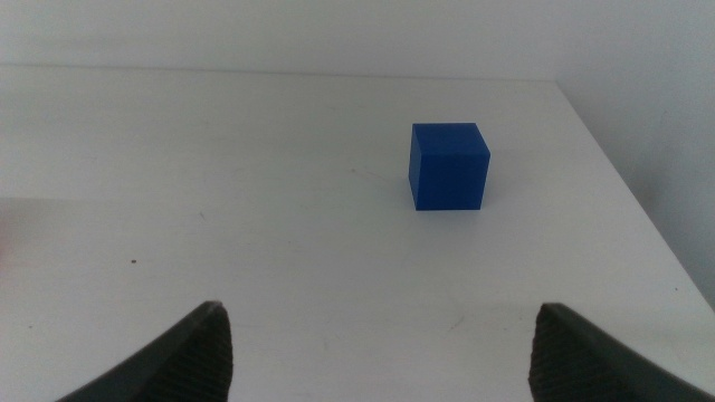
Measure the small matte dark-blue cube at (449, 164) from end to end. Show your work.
True size: about 6.9 cm
Opposite edges: (449, 123), (449, 209)
Size in pixels = 209 - 123 = 86 px
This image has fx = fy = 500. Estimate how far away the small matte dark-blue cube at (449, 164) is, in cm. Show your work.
Distance = focal length * true size / size in pixels = 500 * 6.9 / 86 = 40.1 cm
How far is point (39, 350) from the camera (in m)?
0.284
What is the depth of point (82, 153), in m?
0.462
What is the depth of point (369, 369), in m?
0.277
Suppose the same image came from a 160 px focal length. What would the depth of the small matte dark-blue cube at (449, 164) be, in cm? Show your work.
Distance = focal length * true size / size in pixels = 160 * 6.9 / 86 = 12.8 cm
